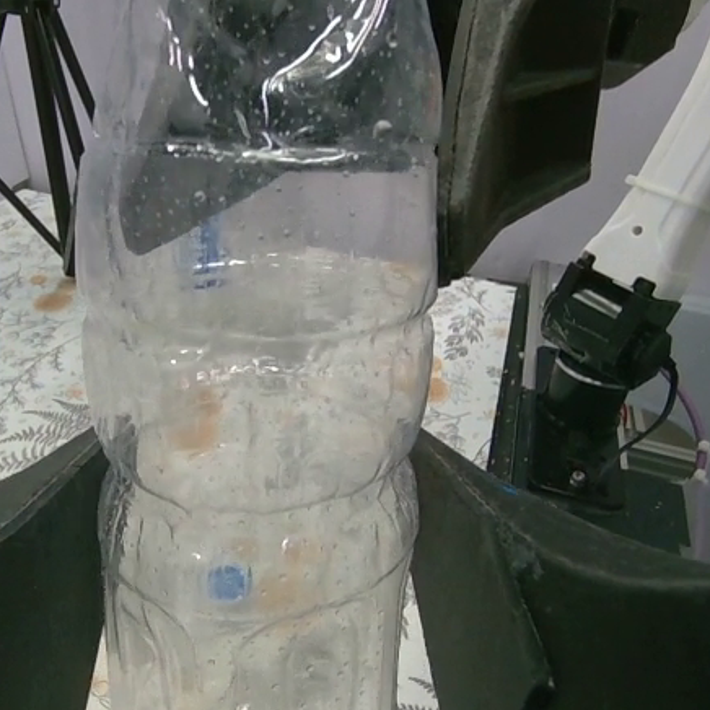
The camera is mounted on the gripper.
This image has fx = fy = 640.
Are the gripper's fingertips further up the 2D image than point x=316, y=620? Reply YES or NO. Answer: YES.
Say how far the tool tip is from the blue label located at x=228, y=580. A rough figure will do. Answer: Distance is 5 centimeters.
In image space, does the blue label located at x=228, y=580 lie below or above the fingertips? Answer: The blue label located at x=228, y=580 appears below the fingertips in the picture.
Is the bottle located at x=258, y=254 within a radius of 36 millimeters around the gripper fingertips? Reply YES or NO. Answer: NO
